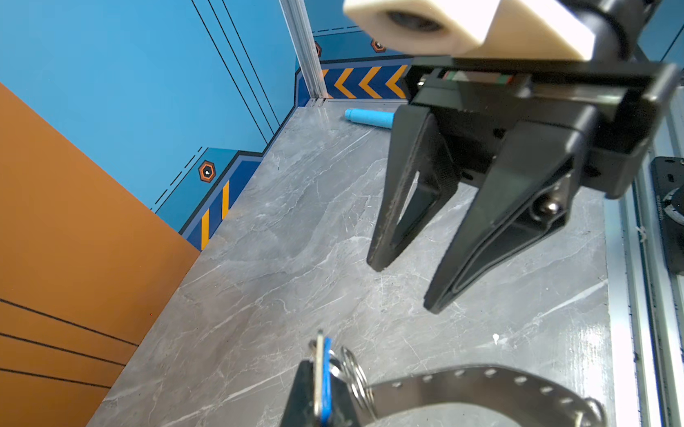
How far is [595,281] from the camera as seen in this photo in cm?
41.6

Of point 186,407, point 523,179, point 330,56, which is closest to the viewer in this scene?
point 523,179

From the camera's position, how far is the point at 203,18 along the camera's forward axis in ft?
1.73

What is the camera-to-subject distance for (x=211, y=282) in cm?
55.2

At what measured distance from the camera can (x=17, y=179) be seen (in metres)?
0.32

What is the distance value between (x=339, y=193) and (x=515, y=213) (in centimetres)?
50.8

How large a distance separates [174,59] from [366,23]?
55.2 cm

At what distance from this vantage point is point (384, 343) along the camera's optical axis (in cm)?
42.2

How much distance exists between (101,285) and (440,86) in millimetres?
565

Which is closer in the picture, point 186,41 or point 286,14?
point 186,41

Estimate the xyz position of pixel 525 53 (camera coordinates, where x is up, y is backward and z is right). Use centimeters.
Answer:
(5.8, -11.4, 7.0)

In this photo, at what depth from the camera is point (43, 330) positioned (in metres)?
0.37

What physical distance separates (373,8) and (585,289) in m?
0.49

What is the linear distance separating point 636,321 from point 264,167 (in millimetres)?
723

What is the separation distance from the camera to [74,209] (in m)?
0.38

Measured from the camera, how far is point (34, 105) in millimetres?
329

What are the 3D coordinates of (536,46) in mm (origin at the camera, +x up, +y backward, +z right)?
(57, -107, 70)

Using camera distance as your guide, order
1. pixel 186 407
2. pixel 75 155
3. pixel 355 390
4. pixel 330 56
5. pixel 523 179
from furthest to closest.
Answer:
pixel 330 56 → pixel 186 407 → pixel 75 155 → pixel 355 390 → pixel 523 179

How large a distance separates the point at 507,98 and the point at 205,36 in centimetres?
61.3

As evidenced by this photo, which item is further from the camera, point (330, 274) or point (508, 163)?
point (330, 274)

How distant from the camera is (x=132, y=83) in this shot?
431mm

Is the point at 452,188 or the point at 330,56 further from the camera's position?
the point at 330,56

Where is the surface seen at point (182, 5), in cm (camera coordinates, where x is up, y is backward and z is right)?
(35.6, -48.5, -29.4)
